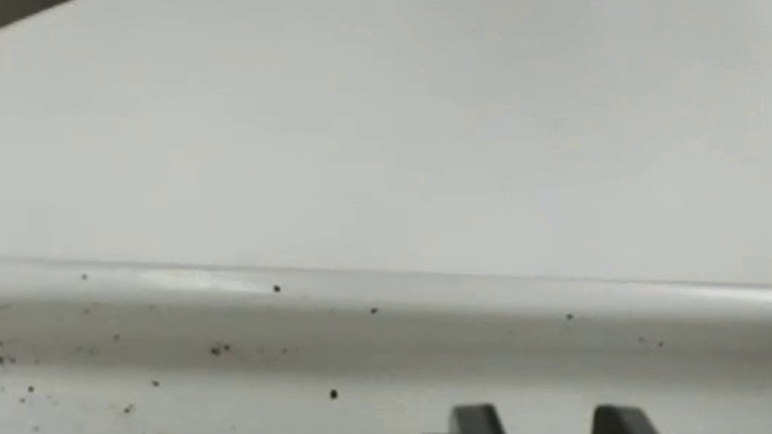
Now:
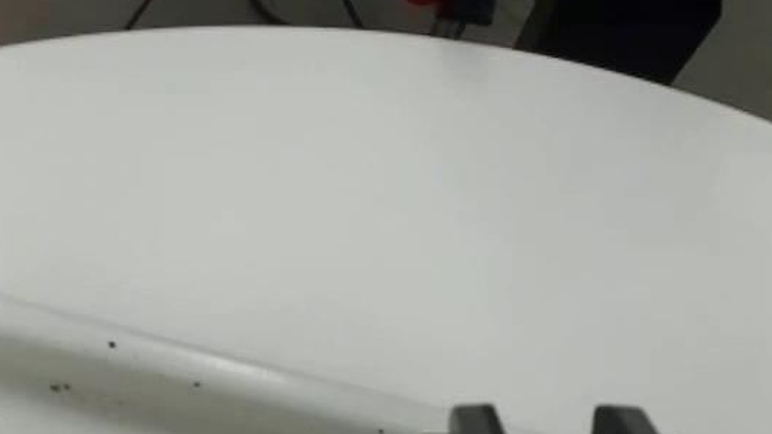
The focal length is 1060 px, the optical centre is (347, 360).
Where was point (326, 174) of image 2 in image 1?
[414, 73]
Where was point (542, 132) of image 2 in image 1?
out of view
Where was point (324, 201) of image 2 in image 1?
[421, 102]
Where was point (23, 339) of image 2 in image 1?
[182, 304]
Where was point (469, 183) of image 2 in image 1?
[559, 51]
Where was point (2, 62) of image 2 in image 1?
[50, 26]
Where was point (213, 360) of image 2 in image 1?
[383, 283]
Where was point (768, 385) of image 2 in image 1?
out of view
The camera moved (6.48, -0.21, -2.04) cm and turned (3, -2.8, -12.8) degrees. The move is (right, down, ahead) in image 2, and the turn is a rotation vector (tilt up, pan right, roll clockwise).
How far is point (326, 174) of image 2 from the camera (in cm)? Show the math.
Same point in image 1: (414, 73)
Lens distortion: small
Corrected for the turn = (414, 73) rotated by (-3, 2.8, 12.8) degrees = (520, 157)
Disparity in x = 520 - 326 = 194 px
Pixels from centre = 520 - 347 = 173 px
Depth = (focal length * move right - pixels from centre * move ahead) / disparity = (1060 * 6.48 - 173 * (-2.04)) / 194 = (6868.8 - (-352.92)) / 194 = 7221.72 / 194 = 37.2 cm
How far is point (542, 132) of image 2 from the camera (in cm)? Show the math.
Same point in image 1: out of view, so can't triangulate
Depth ≈ 39.1 cm
